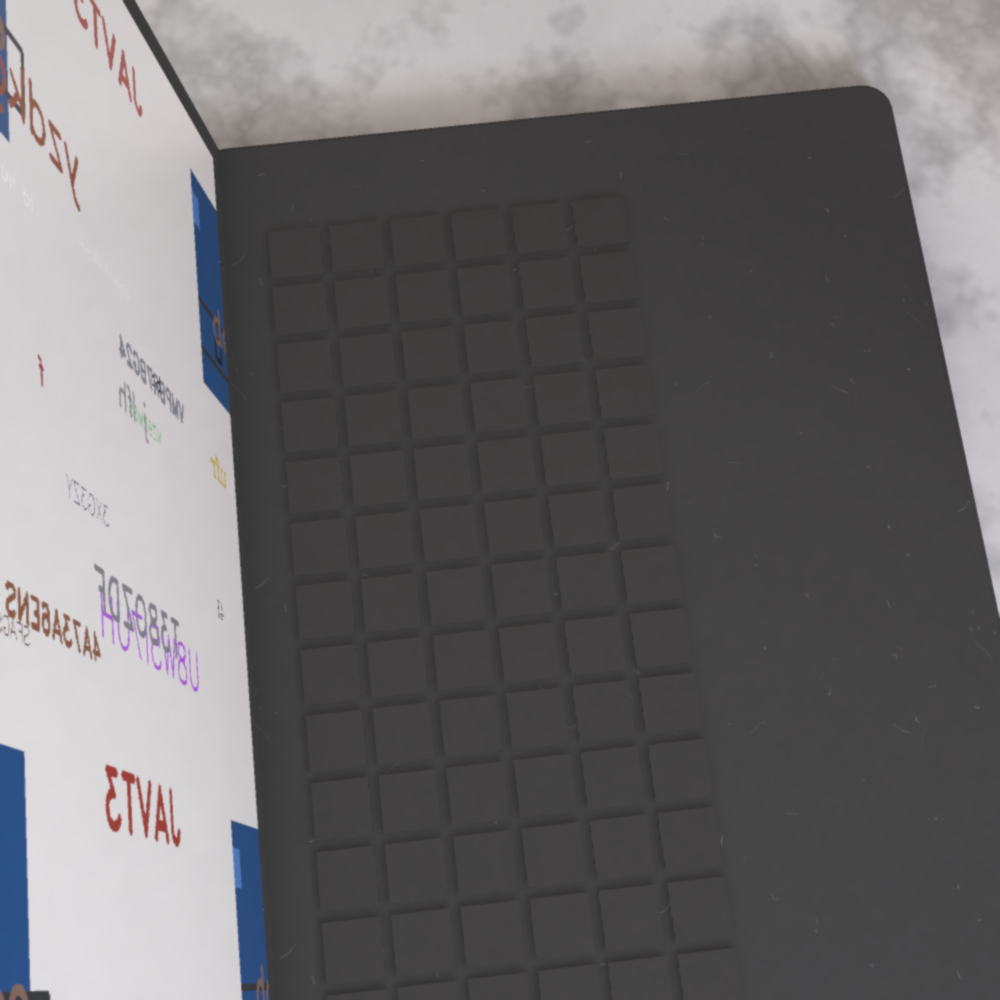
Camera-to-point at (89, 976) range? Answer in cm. 29.4
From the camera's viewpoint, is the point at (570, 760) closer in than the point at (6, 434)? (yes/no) no
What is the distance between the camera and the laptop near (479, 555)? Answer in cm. 46.3
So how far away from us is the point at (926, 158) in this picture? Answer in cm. 51.6
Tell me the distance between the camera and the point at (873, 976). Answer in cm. 42.9
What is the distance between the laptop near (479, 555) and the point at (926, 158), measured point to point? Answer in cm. 20.0
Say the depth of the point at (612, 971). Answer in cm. 42.8
